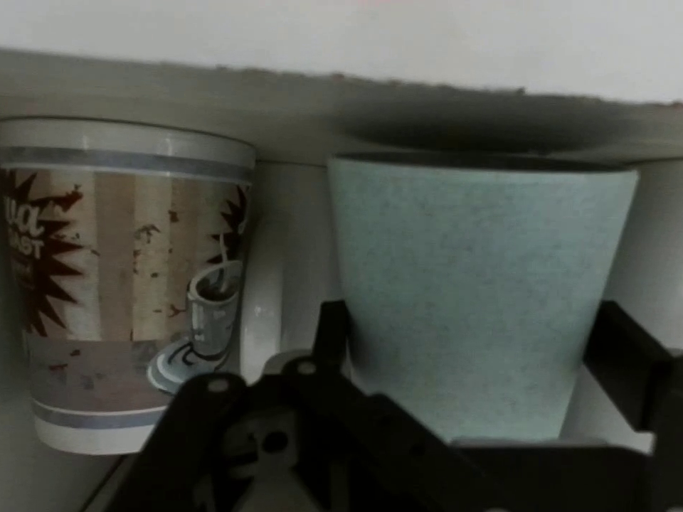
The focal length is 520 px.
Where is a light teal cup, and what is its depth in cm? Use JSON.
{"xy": [477, 235], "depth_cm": 11.6}
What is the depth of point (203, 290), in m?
0.19
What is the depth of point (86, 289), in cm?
17.2
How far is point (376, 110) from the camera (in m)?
0.13
